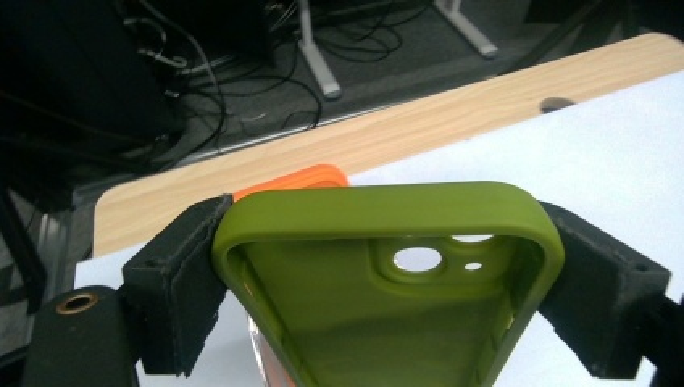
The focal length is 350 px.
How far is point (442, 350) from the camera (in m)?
0.118
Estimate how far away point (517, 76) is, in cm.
47.0
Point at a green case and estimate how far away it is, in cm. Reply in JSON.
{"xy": [367, 323], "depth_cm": 10.5}
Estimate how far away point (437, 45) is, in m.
1.601
